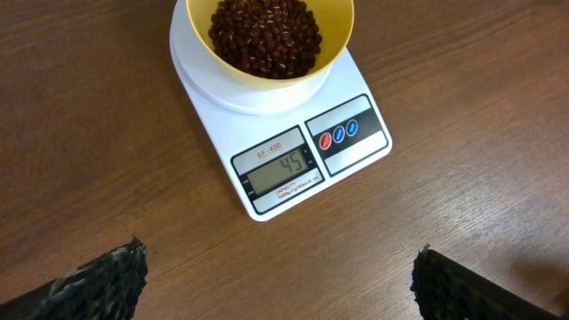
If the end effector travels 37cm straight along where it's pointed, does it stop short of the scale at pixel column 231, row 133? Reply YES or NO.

NO

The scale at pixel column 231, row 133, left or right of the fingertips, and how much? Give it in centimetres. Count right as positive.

-4.5

